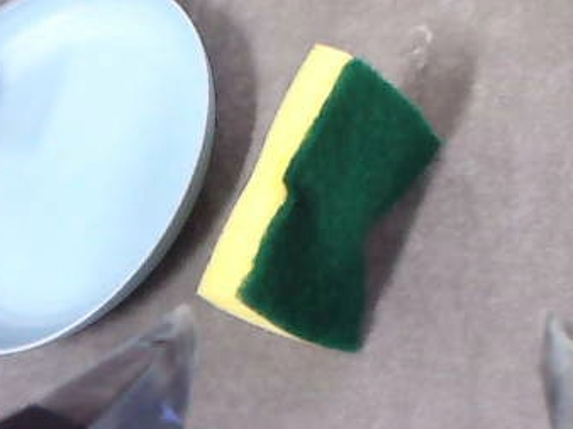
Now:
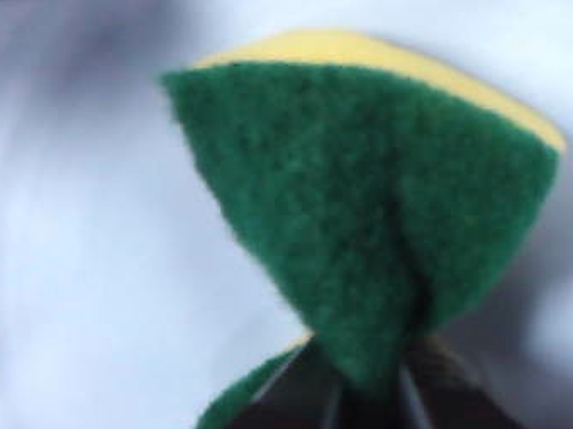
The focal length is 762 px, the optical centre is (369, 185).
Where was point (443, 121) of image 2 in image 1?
moved
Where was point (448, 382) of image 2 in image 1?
on the gripper
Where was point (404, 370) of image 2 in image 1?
on the gripper
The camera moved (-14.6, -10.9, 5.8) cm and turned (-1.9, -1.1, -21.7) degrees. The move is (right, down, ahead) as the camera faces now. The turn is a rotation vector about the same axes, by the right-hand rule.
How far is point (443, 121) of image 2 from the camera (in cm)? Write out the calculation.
Match in image 1: it moved, so can't triangulate
Depth by eye ≈ 12.1 cm
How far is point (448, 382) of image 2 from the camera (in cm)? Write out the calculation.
Match in image 1: it moves with the camera, so can't triangulate
Depth by eye ≈ 10.5 cm
